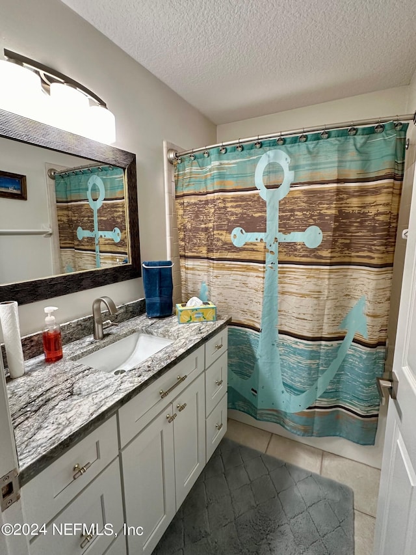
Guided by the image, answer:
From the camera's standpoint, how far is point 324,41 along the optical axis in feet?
4.32

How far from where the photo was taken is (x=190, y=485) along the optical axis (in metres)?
1.35

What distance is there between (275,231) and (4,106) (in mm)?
1392

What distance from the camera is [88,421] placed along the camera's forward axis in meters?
0.76

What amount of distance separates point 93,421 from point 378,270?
4.94 feet

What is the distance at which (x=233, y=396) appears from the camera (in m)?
1.98

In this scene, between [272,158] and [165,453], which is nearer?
[165,453]

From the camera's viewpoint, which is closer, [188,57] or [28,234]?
[28,234]

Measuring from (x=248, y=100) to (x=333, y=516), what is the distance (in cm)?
259

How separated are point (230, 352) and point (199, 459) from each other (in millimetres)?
695

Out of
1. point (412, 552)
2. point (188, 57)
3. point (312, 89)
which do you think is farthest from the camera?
point (312, 89)

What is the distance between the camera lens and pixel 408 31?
4.09 feet

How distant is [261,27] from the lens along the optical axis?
4.06 ft

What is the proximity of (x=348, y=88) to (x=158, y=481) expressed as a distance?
2.48m

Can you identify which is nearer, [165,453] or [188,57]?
[165,453]

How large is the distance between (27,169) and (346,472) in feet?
7.74

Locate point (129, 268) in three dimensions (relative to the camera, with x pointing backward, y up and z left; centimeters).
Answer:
(-160, 6, 48)

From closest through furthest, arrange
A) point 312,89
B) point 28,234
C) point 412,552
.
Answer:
point 412,552 < point 28,234 < point 312,89

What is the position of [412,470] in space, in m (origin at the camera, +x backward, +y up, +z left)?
(-0.69, -0.51, -0.54)

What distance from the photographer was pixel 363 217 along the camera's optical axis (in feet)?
4.76

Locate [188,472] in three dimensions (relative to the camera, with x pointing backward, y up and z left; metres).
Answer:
(-1.32, -0.98, 0.10)

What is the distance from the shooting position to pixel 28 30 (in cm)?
105

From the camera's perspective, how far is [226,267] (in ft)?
5.92
